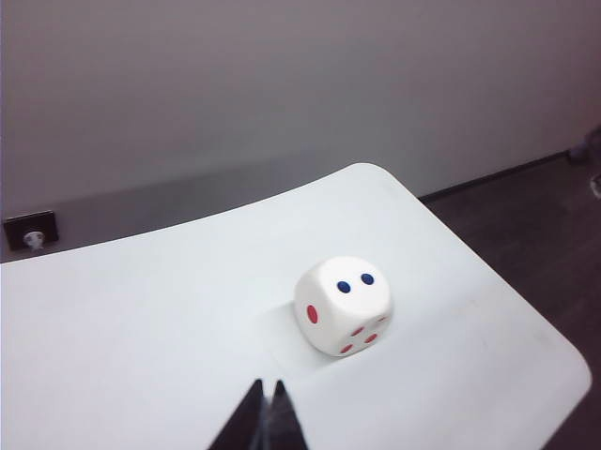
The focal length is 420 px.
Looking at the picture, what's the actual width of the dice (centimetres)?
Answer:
10.8
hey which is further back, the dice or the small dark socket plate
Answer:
small dark socket plate
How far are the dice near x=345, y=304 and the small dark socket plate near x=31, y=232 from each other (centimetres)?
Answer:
74.5
